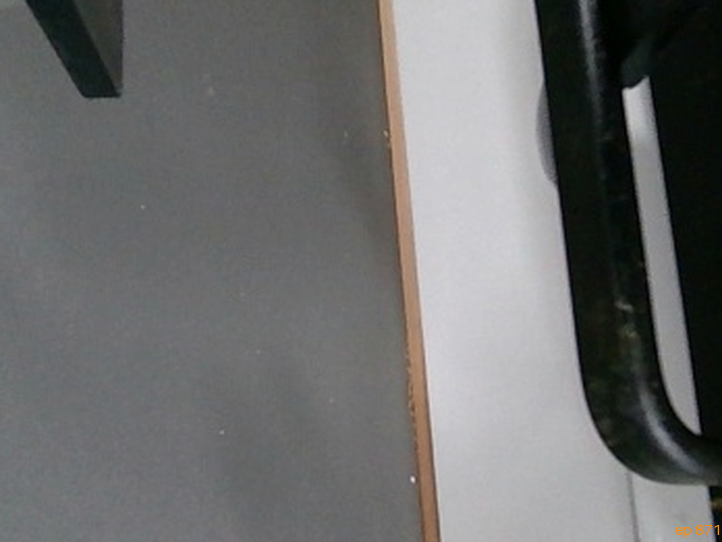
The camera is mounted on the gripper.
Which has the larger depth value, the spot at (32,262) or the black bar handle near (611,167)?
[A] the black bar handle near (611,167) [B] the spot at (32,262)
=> B
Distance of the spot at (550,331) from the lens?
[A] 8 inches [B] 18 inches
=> A
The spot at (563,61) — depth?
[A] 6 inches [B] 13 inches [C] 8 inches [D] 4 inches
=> A
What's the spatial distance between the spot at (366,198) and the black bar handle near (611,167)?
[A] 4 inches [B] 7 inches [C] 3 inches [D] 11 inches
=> B
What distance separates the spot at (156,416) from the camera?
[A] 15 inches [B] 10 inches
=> B
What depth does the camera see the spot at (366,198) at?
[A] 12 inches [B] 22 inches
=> A
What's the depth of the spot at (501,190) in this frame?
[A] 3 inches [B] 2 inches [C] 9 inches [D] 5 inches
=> C
